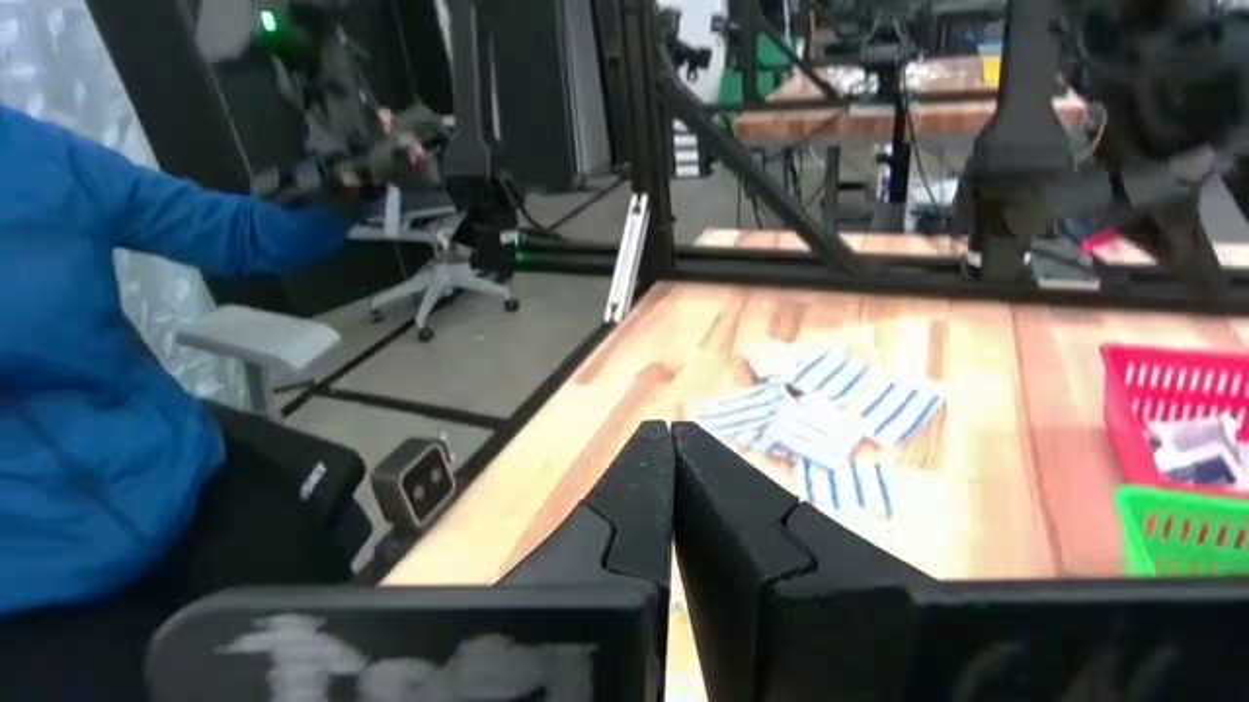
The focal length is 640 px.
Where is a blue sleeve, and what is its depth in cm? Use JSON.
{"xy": [231, 234], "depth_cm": 71.9}
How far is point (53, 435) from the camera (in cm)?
65.0
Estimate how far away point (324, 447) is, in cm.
96.3
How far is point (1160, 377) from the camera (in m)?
0.427
